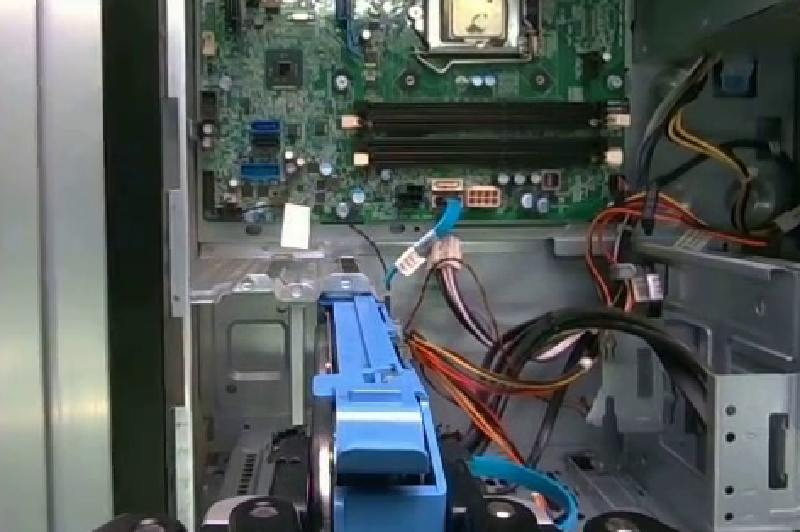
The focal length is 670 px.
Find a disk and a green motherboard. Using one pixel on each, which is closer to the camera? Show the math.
Disk: pixel (378, 439), depth ≈ 12.3 cm
Green motherboard: pixel (434, 41), depth ≈ 38.1 cm
Comparison: 12.3 < 38.1
Closer to the camera: disk
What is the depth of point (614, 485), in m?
0.381
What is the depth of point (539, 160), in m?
0.384
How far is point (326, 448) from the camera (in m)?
0.133
